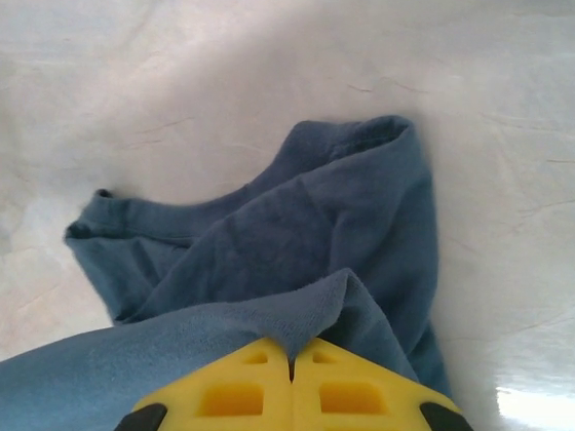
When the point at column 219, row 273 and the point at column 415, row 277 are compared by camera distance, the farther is the point at column 219, row 273.
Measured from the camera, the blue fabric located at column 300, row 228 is 17.3 cm away.
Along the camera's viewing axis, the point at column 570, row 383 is 14.5 cm out.
